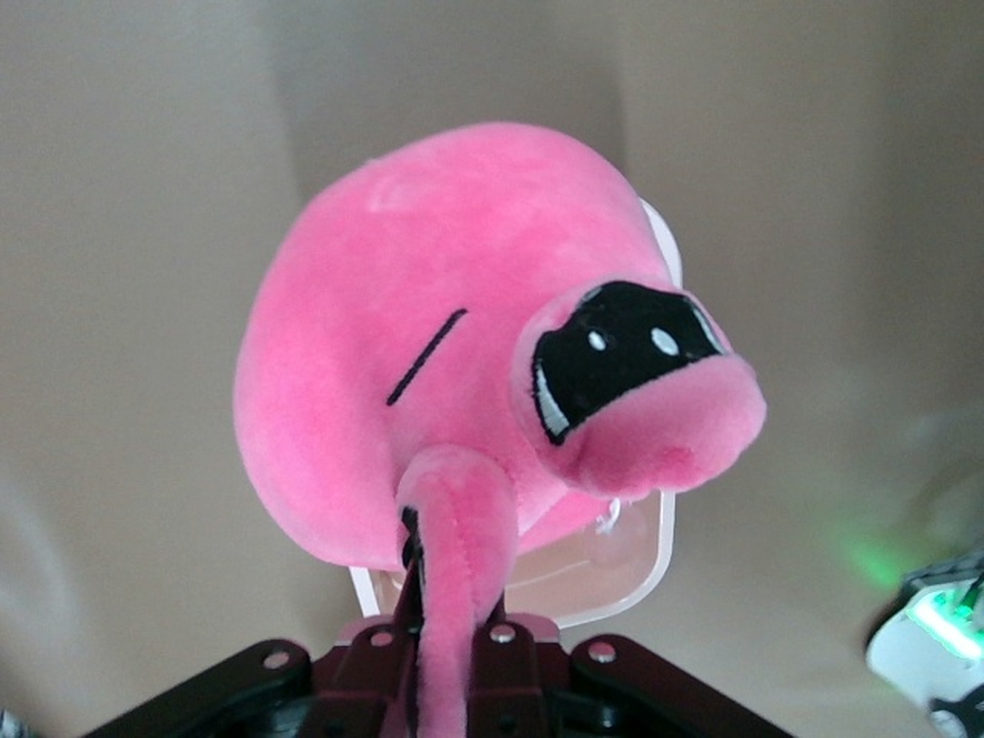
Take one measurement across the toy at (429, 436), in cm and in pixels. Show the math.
True size ≈ 13.6 cm
Edges: (289, 534), (668, 272)
Size in the image = √((668 − 289)² + (534 − 272)²) = 461 px
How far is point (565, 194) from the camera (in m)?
0.169
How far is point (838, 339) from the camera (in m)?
0.588
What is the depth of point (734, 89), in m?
0.471
